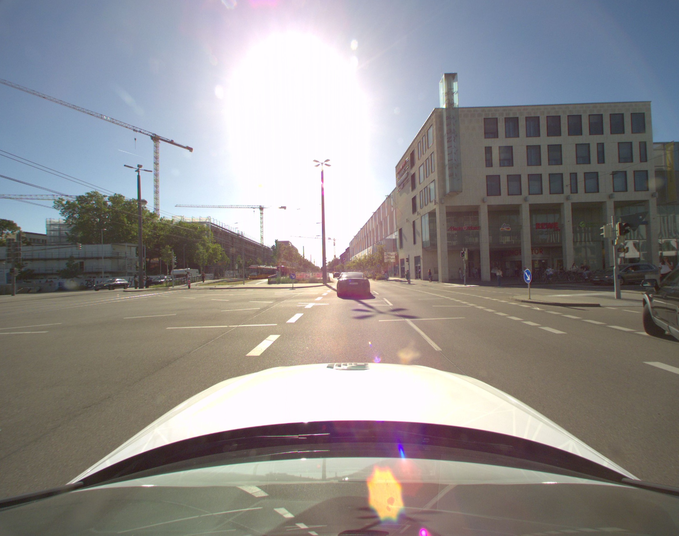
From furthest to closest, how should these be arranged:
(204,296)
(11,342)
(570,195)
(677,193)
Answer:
(677,193), (570,195), (204,296), (11,342)

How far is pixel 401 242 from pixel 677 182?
122 ft

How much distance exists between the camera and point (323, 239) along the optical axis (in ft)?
101

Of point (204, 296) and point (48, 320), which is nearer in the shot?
point (48, 320)

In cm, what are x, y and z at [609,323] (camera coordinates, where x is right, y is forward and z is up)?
(696, 667, -147)

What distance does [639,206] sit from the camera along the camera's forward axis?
3400 centimetres

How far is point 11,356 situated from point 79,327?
9.60ft

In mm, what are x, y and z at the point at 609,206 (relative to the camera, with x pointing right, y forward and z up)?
(32054, 30654, 7192)

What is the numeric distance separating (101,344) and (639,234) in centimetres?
5323

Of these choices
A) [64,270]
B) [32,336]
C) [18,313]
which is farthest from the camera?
[64,270]

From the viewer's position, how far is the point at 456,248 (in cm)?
3505

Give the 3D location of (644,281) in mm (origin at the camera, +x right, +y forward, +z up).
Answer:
(6107, 5172, -299)

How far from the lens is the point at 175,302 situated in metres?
13.2

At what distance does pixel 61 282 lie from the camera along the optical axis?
47.7 metres

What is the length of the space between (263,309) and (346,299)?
4550 mm

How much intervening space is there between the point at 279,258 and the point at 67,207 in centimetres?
5902

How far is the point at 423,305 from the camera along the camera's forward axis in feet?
34.2

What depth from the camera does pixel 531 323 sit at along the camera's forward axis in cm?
673

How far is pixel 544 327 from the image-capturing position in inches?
251

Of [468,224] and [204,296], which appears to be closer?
[204,296]

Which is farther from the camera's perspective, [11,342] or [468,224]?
[468,224]

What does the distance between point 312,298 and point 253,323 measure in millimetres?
6687

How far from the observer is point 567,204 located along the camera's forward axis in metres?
30.6
